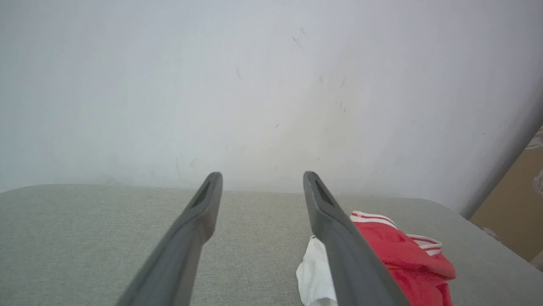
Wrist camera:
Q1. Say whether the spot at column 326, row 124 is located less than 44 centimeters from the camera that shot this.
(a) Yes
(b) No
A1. (b)

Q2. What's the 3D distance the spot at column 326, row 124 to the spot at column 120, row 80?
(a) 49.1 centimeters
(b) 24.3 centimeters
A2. (a)

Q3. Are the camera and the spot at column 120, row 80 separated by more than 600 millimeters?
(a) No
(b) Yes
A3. (a)

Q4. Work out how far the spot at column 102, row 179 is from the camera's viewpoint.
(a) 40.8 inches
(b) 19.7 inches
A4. (b)

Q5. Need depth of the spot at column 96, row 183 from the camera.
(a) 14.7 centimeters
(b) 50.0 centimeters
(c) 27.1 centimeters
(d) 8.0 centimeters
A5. (b)

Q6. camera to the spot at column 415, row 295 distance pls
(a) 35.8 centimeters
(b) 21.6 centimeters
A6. (b)

